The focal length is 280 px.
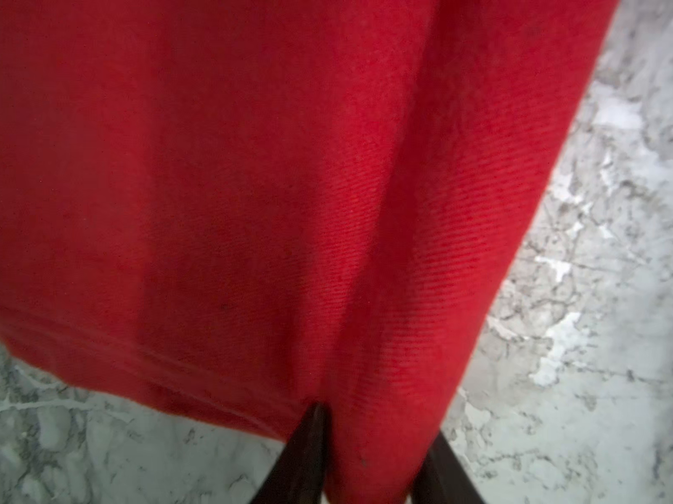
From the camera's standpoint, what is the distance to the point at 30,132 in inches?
4.44

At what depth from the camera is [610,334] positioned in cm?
8.2

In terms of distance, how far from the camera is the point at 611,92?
72mm

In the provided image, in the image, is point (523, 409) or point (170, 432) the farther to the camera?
point (170, 432)

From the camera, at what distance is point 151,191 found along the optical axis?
10.5 cm

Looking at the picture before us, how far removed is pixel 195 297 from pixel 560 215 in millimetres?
124

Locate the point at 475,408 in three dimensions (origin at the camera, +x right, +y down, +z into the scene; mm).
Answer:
(51, 54, 98)

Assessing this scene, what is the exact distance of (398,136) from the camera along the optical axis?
2.98 inches

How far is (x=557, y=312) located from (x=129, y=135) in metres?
0.153

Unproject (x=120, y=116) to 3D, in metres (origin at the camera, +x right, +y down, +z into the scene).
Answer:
(-0.072, -0.043, 0.103)

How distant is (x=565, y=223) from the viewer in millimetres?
80

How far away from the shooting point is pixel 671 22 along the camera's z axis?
66 mm

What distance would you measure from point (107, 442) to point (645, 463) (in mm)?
237

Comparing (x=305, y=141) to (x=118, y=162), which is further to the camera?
(x=118, y=162)

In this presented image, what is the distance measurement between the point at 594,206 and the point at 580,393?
2.31 inches

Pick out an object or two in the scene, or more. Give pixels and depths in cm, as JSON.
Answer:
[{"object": "red cloth", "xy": [210, 174], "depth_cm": 9.7}]

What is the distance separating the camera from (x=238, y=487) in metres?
0.137
